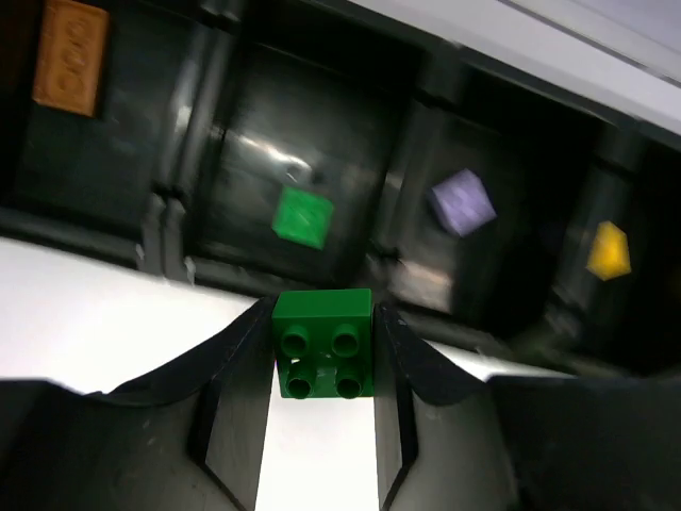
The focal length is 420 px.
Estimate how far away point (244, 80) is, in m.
0.275
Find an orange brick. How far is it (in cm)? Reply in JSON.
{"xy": [71, 56], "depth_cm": 25.2}
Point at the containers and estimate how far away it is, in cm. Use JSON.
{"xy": [214, 272], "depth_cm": 25.5}
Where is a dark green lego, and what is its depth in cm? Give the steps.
Pixel: (322, 342)
Opposite edges: (321, 290), (324, 397)
Span in the image = √((324 - 321)² + (397 - 290)²) = 107 px
True span ≈ 3.6 cm
Depth = focal length · true span / span in the image = 420 · 3.6 / 107 = 14.1 cm
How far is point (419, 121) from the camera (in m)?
0.224
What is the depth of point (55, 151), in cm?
26.8
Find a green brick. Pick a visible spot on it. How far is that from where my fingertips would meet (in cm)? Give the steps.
Where the fingertips would meet: at (321, 309), depth ≈ 14.9 cm
Green brick: at (302, 215), depth ≈ 27.8 cm
Forward = object depth - fingertip depth = 27.8 - 14.9 = 12.9 cm
Right of the fingertips ≈ -1.7 cm
Down from the fingertips ≈ -4.8 cm
Distance = √(forward² + right² + down²) = √(12.9² + (-1.7)² + (-4.8)²) = 13.9 cm
